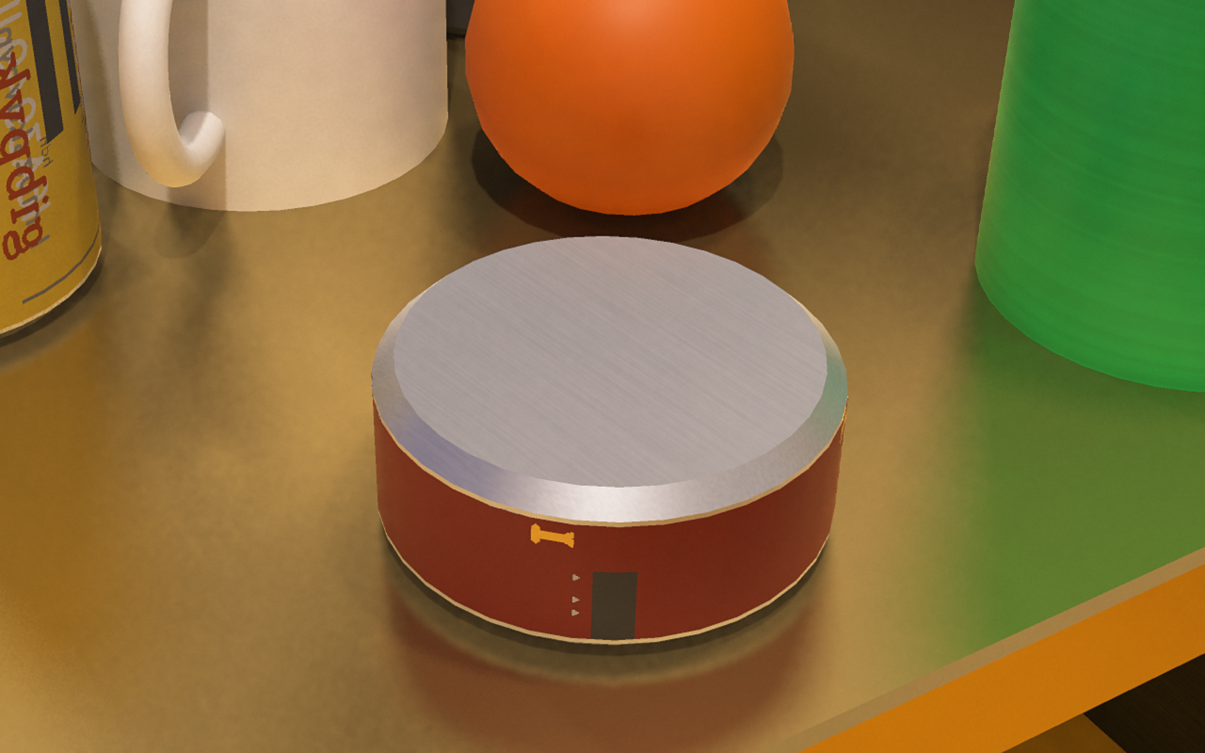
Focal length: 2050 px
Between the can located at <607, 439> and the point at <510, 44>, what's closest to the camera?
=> the can located at <607, 439>
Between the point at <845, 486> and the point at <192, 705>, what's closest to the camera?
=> the point at <192, 705>
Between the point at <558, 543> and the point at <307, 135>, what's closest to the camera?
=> the point at <558, 543>
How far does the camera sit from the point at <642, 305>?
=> about 37.7 centimeters
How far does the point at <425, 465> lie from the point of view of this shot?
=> about 34.3 centimeters
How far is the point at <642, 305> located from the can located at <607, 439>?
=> about 4.1 centimeters
